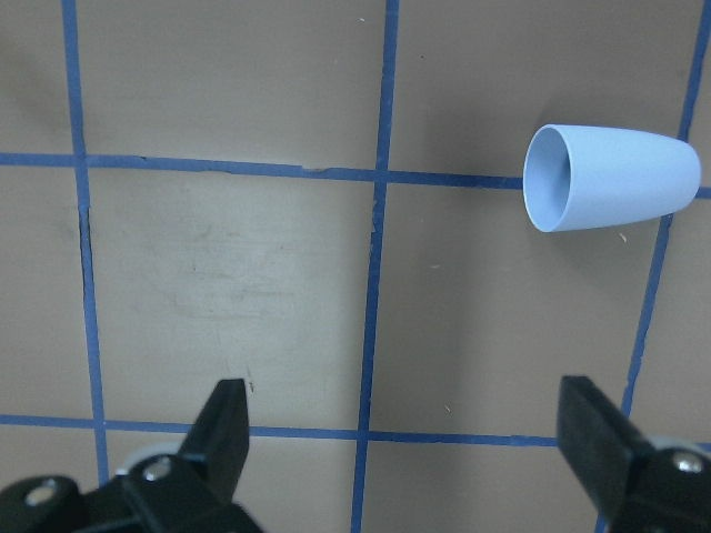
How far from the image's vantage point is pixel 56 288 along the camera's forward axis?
1.445 feet

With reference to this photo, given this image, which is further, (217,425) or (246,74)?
(246,74)

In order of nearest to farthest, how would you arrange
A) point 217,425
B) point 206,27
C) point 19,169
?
point 217,425 → point 206,27 → point 19,169

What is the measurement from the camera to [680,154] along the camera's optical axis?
1.217 feet

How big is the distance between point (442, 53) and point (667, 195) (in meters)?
0.194

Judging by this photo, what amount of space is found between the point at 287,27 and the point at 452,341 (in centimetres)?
29.0

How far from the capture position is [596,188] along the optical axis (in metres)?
0.351

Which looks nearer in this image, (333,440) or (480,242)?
(480,242)

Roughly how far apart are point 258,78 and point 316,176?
0.086 meters

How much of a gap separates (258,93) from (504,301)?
26.6cm

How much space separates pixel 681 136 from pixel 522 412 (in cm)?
27.2

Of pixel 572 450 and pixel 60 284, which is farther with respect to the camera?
pixel 60 284

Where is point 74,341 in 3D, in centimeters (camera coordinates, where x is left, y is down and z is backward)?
(25.3, 6.7, -45.3)

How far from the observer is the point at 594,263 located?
1.457 ft

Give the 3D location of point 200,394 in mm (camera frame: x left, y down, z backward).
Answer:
(148, 118, -470)

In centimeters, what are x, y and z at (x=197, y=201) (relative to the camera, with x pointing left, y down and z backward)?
(13.6, -5.1, -42.3)

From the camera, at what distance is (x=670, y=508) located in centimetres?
8.4

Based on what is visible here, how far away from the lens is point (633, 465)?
10.6cm

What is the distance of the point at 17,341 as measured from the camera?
453 millimetres

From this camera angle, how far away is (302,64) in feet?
1.302

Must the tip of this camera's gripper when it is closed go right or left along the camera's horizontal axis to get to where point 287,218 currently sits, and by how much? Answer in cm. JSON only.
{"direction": "left", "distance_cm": 7.5}

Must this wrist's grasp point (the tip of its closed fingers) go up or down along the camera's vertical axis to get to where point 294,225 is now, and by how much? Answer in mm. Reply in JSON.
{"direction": "up", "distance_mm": 71}

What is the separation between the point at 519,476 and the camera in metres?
0.499

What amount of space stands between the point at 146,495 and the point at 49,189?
40.4 centimetres

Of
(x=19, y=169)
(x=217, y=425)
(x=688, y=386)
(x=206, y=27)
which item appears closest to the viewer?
(x=217, y=425)

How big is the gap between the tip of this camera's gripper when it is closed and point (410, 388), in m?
0.322

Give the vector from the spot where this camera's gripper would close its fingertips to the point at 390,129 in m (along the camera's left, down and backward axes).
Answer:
(-0.009, -0.146, -0.252)
